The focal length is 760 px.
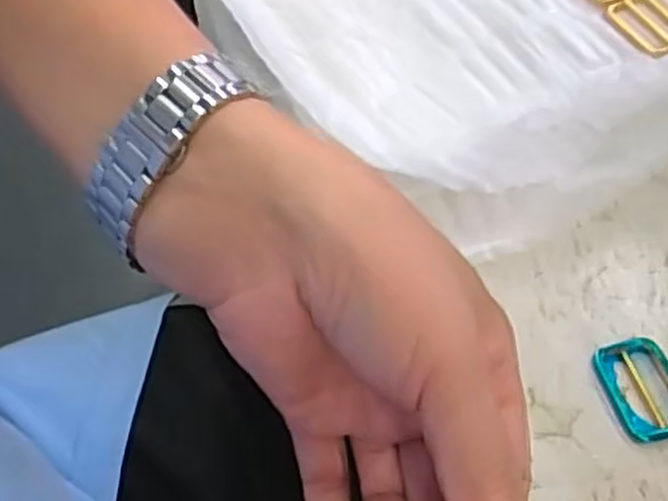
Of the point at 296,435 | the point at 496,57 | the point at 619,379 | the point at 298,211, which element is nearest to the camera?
the point at 298,211

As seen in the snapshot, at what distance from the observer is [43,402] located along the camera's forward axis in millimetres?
407

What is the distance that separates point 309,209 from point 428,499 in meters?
0.12

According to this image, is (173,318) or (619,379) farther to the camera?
(173,318)

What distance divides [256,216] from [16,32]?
0.355ft

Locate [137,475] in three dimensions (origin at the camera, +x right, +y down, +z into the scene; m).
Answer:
(-0.105, 0.120, 0.395)

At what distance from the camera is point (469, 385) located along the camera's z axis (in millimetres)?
213

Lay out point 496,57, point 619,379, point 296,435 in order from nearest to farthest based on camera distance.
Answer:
point 296,435 < point 619,379 < point 496,57

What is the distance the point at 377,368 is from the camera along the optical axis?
0.22 m

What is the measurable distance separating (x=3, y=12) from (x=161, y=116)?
0.256ft

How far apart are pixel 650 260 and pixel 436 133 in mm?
119

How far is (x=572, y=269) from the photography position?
37.6 centimetres

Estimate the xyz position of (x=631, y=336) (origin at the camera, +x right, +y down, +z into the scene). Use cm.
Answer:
(13.3, 3.9, 35.7)

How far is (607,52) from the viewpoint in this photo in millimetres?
439

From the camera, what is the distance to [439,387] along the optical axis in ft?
0.70

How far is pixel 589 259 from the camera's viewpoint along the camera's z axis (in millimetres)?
378

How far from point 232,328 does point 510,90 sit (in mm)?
254

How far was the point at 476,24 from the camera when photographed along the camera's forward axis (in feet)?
1.47

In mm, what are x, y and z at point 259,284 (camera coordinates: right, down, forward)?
(-22, 10, 218)

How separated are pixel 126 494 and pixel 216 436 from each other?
0.183ft

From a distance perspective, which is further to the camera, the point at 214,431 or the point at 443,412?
the point at 214,431

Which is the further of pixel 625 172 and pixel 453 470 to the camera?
pixel 625 172

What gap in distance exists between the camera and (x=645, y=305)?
365 millimetres
